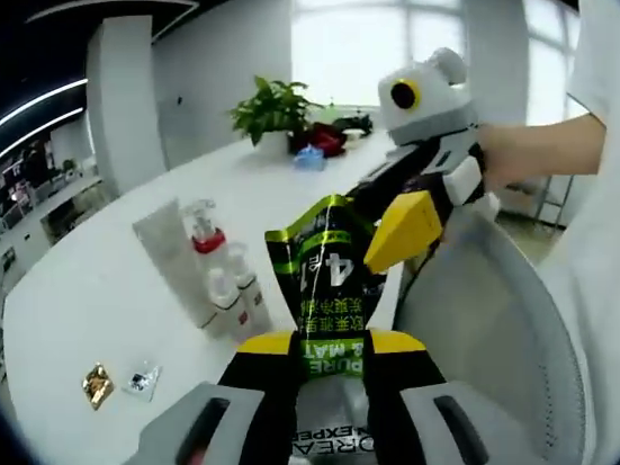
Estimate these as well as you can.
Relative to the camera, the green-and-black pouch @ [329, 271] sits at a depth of 11.5 centimeters.
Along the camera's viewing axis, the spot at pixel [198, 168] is 105.0 centimeters out.
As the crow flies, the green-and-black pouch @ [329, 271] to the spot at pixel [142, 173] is 301.0 centimeters.
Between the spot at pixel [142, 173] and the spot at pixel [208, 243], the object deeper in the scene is the spot at pixel [142, 173].
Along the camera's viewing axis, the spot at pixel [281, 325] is 30.3 centimeters out.
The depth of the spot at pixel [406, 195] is 12.1 centimeters.
